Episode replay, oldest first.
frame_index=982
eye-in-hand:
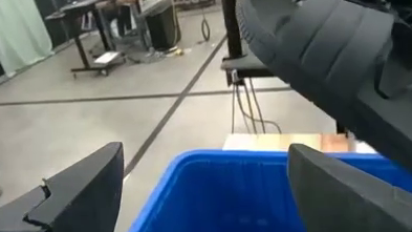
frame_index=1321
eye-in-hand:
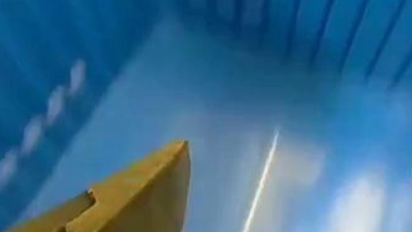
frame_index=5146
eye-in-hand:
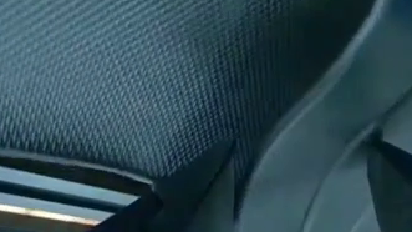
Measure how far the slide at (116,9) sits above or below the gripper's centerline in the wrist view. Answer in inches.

On the wrist cam picture, the slide at (116,9) is away from where the fingers aim, vertically, by 1.5 inches up.

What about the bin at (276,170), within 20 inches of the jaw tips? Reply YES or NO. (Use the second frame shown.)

YES

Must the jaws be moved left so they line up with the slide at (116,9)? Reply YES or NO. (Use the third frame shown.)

YES

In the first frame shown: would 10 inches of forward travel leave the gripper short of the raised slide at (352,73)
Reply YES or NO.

NO

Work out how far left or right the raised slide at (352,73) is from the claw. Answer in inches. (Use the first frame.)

The side offset from the fingertips to the raised slide at (352,73) works out to 4.7 inches to the right.

